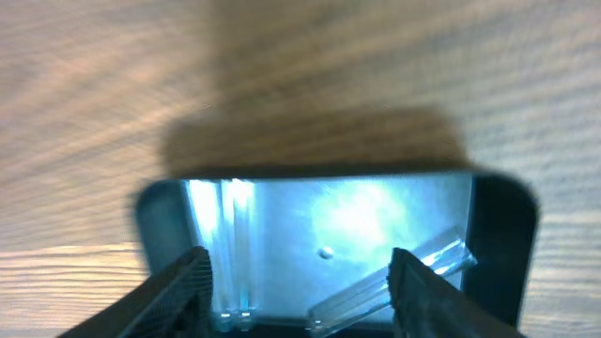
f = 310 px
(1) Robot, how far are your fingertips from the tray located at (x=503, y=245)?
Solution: approx 0.11 metres
